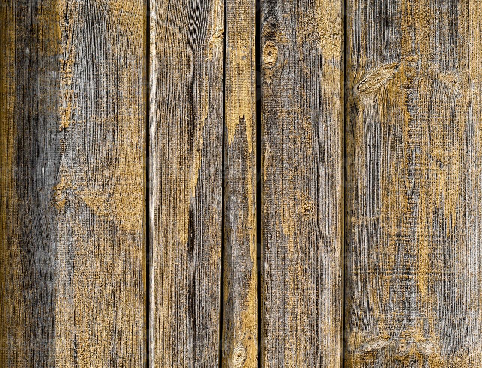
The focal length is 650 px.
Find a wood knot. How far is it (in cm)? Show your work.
Location: (378, 79)
Endpoints: (358, 91), (399, 64)
Apparent size = √((399 − 358)² + (91 − 64)²) = 49 px
Actual size ≈ 7.3 cm
Depth = focal length × actual size ÷ apparent size = 650 × 7.3 ÷ 49 = 96.8 cm
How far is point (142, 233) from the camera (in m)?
0.978
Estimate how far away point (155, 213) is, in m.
0.973
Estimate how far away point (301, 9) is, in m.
0.979
